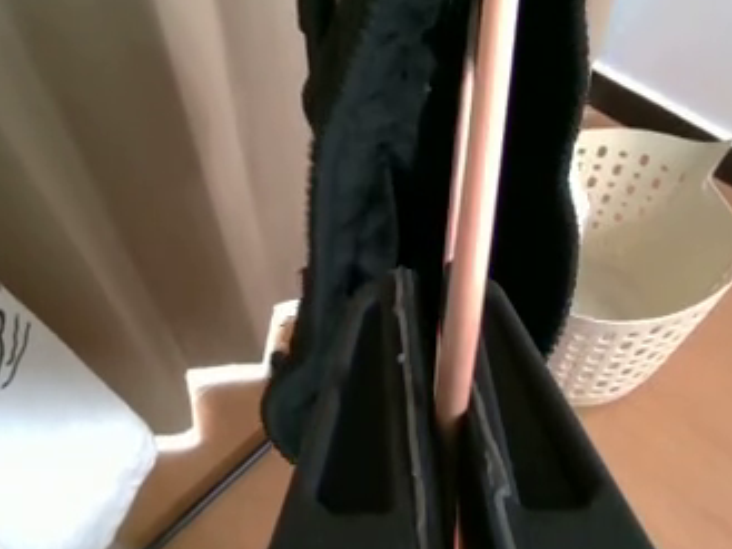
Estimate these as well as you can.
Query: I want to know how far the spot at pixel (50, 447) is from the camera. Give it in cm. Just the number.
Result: 66.1
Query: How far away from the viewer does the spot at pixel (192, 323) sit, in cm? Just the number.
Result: 112.3
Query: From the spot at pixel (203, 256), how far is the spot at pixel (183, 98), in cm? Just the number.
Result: 27.3
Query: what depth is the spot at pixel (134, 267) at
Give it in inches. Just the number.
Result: 38.8
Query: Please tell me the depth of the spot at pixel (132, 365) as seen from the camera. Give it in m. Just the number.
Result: 0.953
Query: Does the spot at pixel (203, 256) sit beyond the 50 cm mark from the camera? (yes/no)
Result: Yes.
